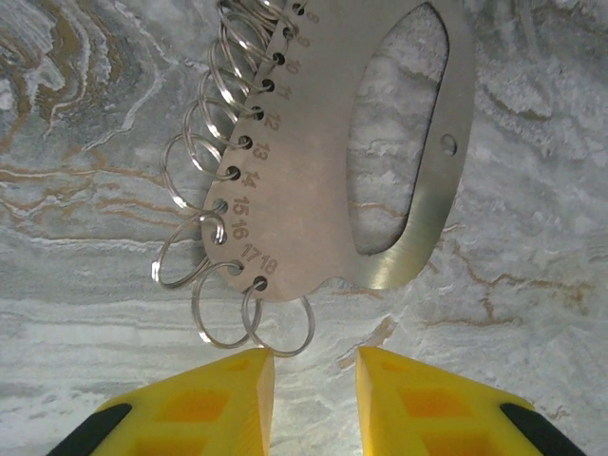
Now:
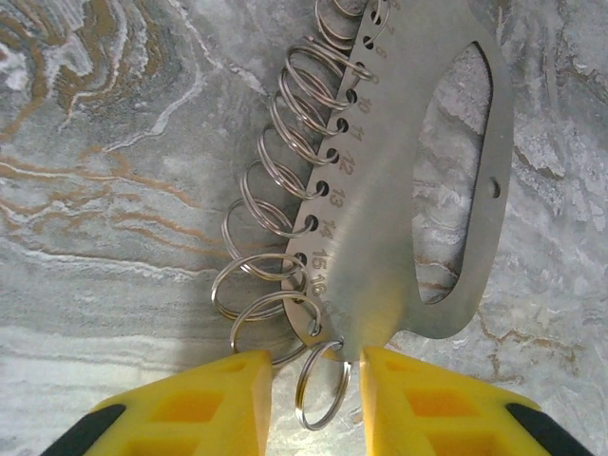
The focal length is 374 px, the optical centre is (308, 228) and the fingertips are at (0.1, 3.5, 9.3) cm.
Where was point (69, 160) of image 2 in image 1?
[56, 161]
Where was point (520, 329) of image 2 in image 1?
[513, 272]
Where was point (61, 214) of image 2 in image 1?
[54, 206]
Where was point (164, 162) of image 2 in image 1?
[136, 153]
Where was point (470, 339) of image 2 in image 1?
[457, 285]
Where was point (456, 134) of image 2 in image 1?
[420, 90]
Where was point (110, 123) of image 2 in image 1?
[86, 126]
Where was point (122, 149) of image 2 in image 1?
[98, 147]
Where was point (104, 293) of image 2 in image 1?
[98, 267]
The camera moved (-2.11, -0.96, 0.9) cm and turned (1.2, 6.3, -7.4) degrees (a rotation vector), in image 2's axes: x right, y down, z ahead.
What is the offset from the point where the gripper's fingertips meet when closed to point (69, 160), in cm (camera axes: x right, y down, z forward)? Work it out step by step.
Same point in image 1: (56, 161)
Lens distortion: small
Corrected for the turn = (56, 161) rotated by (-1.2, -6.3, 7.4) degrees = (4, 127)
Parallax in x = 4 − 69 = -65 px
Pixels from centre = 4 − 308 = -304 px
Depth = (focal length × move right − pixels from centre × move ahead) ÷ parallax = (374 × (-2.11) − (-304) × 0.9) ÷ (-65) = (-789.14 − (-273.6)) ÷ (-65) = -515.54 ÷ (-65) = 7.9 cm
Right of the camera = (x − centre x) × depth ÷ focal length = (69 − 308) × 7.9 ÷ 374 = -5.0 cm
Down from the camera = (y − centre y) × depth ÷ focal length = (160 − 228) × 7.9 ÷ 374 = -1.4 cm
Offset = (right, down, depth) − fingertips = (-5.0, -1.4, 7.9) − (0.1, 3.5, 9.3) = (-5.1, -4.9, -1.4) cm
Would closing now pinch that exact spot? no
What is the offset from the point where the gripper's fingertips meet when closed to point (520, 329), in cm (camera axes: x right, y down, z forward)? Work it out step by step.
Same point in image 1: (513, 272)
Lens distortion: small
Corrected for the turn = (513, 272) rotated by (-1.2, -6.3, 7.4) degrees = (456, 300)
Parallax in x = 456 − 520 = -64 px
Pixels from centre = 456 − 308 = 148 px
Depth = (focal length × move right − pixels from centre × move ahead) ÷ parallax = (374 × (-2.11) − 148 × 0.9) ÷ (-64) = (-789.14 − 133.2) ÷ (-64) = -922.34 ÷ (-64) = 14.4 cm
Right of the camera = (x − centre x) × depth ÷ focal length = (520 − 308) × 14.4 ÷ 374 = 8.2 cm
Down from the camera = (y − centre y) × depth ÷ focal length = (329 − 228) × 14.4 ÷ 374 = 3.9 cm
Offset = (right, down, depth) − fingertips = (8.2, 3.9, 14.4) − (0.1, 3.5, 9.3) = (8.1, 0.4, 5.1) cm
Would closing now pinch that exact spot? no
